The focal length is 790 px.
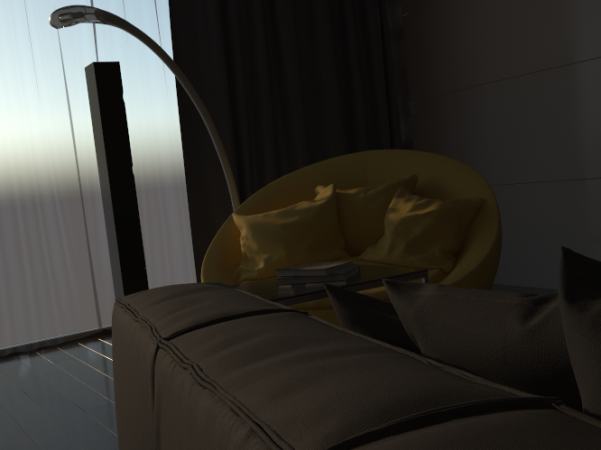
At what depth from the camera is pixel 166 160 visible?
558 centimetres

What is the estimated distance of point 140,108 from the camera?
217 inches

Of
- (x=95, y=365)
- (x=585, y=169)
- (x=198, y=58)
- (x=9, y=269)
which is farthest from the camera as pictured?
(x=198, y=58)

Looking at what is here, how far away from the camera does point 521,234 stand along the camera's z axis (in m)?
5.24

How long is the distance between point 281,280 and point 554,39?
306cm

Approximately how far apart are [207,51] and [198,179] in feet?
2.84

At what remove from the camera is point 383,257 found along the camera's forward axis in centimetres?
371

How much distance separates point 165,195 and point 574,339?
200 inches

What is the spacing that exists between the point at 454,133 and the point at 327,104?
97 cm

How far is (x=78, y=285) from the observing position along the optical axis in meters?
5.24

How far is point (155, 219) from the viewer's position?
5529 millimetres

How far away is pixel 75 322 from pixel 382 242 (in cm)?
236

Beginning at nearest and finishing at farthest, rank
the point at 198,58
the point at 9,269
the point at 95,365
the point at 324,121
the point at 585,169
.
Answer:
1. the point at 95,365
2. the point at 585,169
3. the point at 9,269
4. the point at 198,58
5. the point at 324,121

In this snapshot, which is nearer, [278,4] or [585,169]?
[585,169]

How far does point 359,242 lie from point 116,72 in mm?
2016

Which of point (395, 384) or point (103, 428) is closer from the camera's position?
point (395, 384)

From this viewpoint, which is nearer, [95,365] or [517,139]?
[95,365]

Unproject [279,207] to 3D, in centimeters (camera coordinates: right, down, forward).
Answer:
(-11, -9, 438)

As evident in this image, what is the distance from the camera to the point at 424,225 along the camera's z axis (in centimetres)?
369

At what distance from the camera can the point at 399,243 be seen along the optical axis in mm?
3687

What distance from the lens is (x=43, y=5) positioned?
5.13 meters

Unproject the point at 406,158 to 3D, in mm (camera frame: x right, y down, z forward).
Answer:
(579, -364, 4298)

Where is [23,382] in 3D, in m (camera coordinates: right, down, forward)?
(-1.42, 0.81, 4.18)
